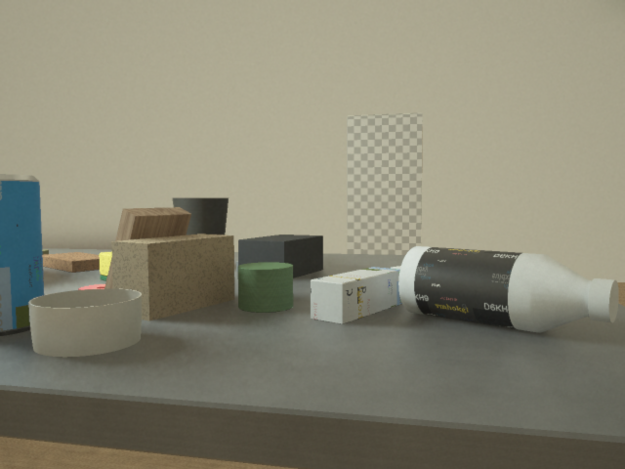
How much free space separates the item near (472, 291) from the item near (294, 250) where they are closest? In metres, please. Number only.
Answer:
0.219
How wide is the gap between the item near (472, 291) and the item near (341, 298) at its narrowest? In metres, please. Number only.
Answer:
0.025
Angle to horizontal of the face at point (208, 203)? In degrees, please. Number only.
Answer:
83
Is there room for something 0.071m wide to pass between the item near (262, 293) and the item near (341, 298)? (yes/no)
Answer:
no
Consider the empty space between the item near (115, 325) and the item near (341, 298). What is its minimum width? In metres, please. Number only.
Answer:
0.137
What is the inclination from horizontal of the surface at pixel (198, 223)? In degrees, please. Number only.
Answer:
83
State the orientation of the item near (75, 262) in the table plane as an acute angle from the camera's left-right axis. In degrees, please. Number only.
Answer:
42
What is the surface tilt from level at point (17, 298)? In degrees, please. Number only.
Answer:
90
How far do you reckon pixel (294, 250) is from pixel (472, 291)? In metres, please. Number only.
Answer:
0.309
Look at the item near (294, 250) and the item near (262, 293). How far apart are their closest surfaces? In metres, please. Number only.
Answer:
0.130
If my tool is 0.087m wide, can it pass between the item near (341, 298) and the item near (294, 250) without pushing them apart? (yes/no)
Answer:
yes
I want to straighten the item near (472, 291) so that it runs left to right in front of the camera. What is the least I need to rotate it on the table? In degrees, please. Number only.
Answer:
41
